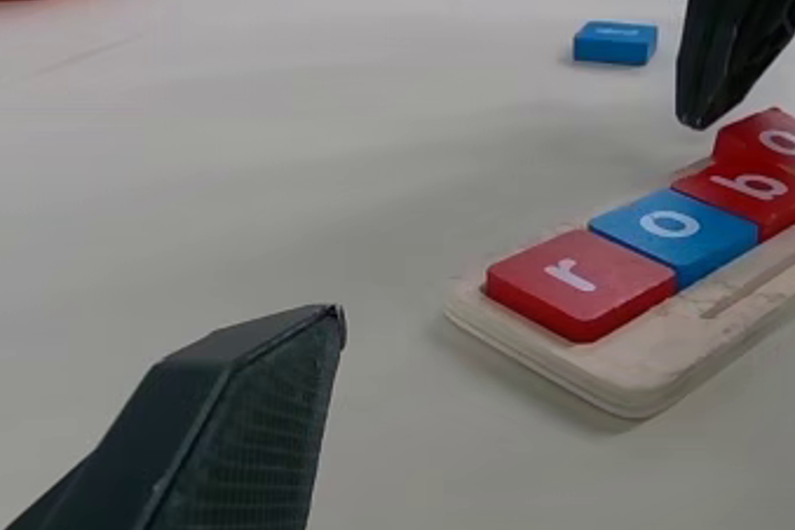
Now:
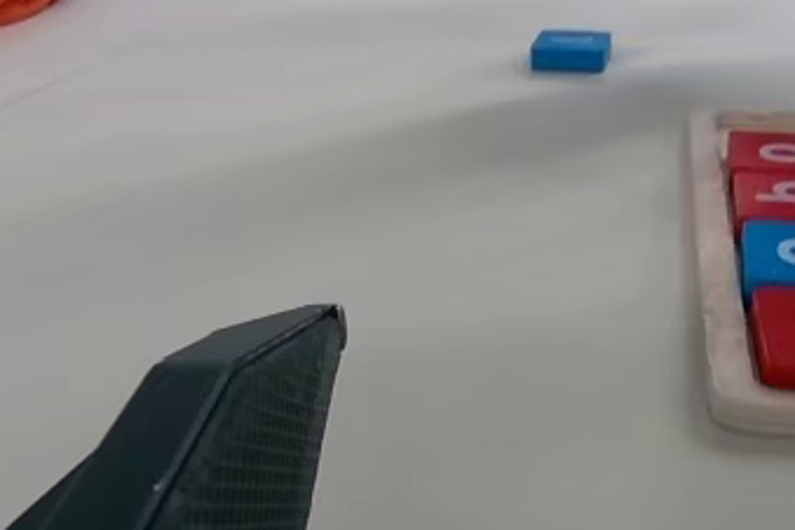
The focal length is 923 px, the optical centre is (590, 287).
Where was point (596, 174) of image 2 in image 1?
[623, 168]
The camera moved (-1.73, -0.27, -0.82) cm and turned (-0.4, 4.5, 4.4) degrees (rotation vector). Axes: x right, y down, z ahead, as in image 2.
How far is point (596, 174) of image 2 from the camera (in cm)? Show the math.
Same point in image 1: (623, 168)
Lens distortion: small
Corrected for the turn = (623, 168) rotated by (0.4, -4.5, -4.4) degrees = (541, 162)
Parallax in x = 541 - 596 = -55 px
Pixels from centre = 541 - 590 = -49 px
Depth = (focal length × move right - pixels from centre × move ahead) / parallax = (923 × (-1.73) - (-49) × (-0.82)) / (-55) = (-1596.79 - 40.18) / (-55) = -1636.97 / (-55) = 29.8 cm
